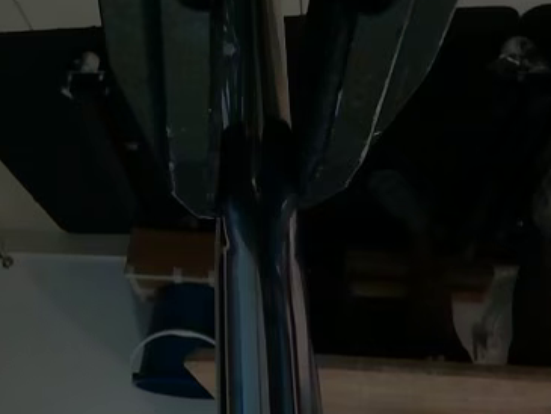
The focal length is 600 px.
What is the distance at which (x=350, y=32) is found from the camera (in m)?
0.071

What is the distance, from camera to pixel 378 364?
68.3 cm

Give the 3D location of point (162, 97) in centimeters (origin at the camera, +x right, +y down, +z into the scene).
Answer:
(-1.4, -1.3, 7.4)

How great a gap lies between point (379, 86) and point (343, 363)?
25.15 inches

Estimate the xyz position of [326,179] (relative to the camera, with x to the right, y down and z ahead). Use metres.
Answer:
(0.008, -0.005, 0.105)

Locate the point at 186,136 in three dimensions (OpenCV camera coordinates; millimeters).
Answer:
(-12, -9, 80)

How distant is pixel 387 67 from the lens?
0.077 metres

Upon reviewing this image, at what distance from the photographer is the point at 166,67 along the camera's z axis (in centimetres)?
7.1

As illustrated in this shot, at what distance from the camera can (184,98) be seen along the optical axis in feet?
0.246

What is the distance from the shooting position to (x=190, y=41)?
2.72 inches

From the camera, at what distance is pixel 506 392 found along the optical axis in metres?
0.712

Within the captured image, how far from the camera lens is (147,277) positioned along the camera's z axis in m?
1.378

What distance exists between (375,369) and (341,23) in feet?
2.137

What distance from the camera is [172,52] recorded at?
0.070 meters
